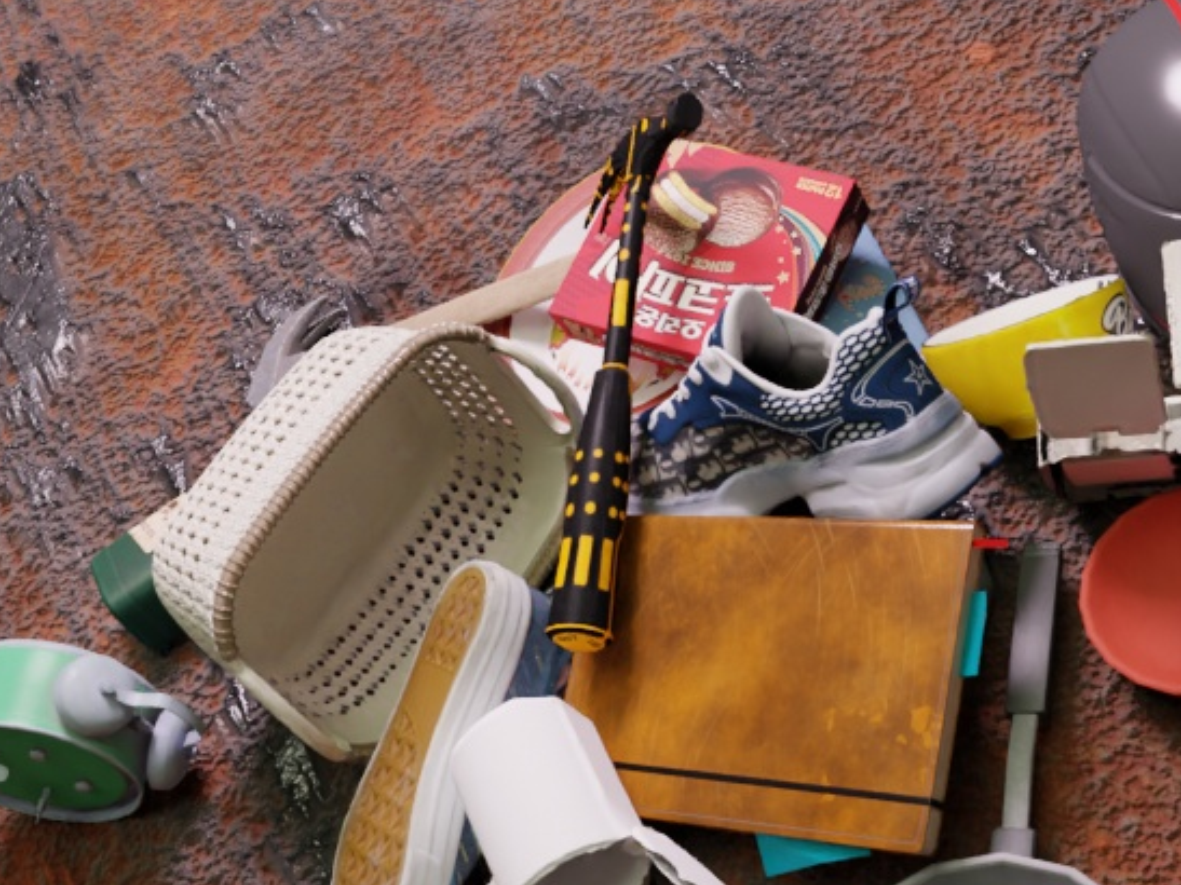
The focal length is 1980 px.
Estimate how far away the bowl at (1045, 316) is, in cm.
109.3
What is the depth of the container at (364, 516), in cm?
113.9
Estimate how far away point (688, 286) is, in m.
1.175
